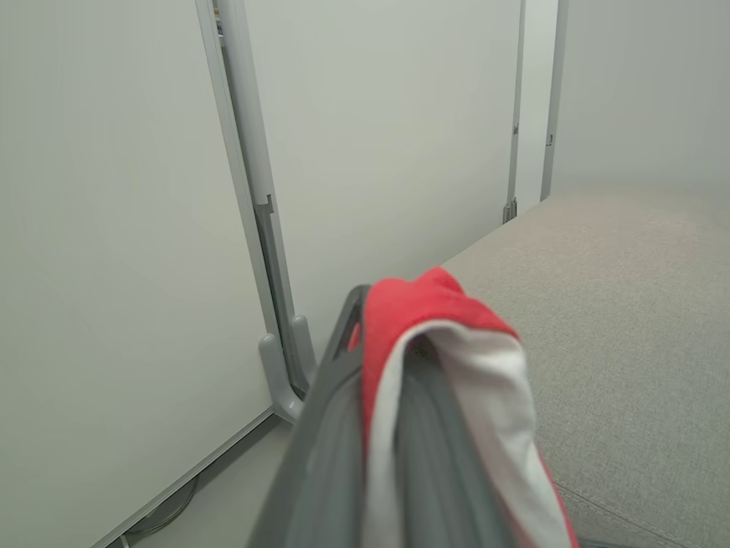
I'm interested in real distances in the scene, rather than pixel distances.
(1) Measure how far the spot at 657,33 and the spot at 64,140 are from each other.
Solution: 137.0 cm
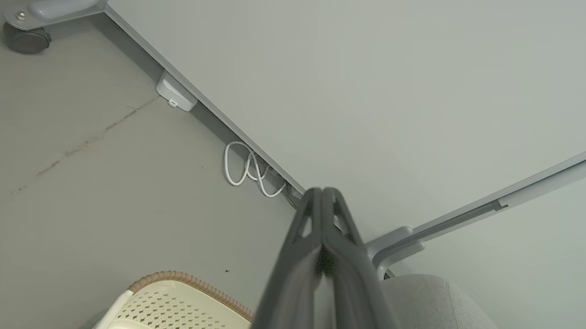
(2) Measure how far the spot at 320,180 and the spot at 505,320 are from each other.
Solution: 96.2 cm
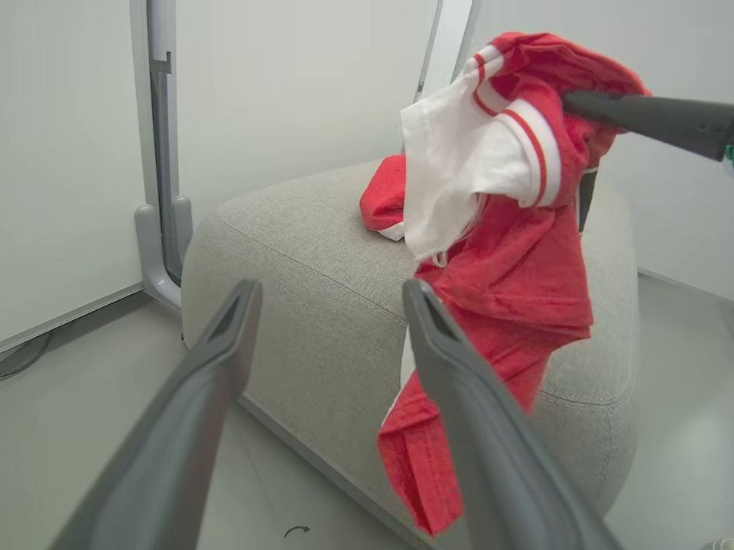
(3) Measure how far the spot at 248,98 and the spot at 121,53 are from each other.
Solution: 27.5 cm
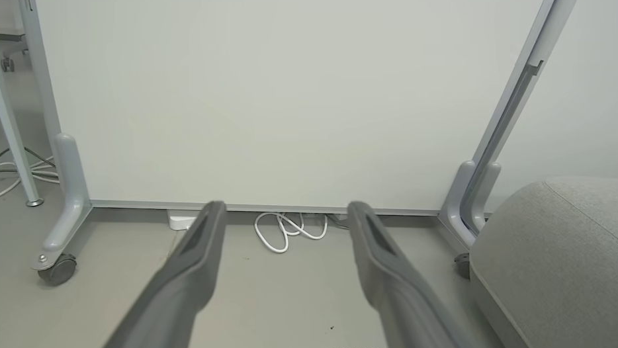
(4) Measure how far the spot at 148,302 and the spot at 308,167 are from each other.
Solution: 71.7 cm
